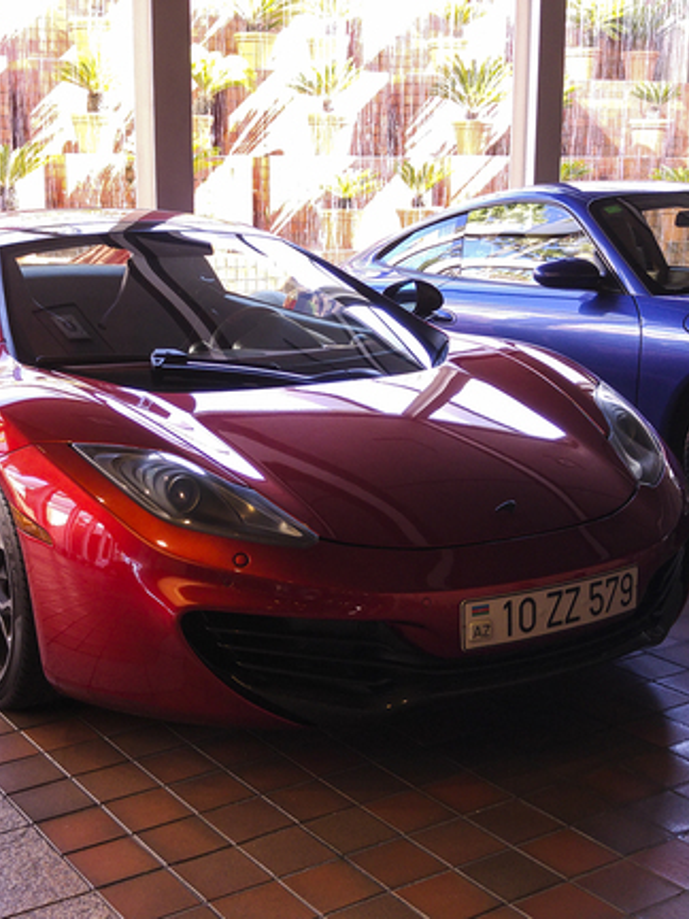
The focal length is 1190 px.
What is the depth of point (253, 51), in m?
7.051
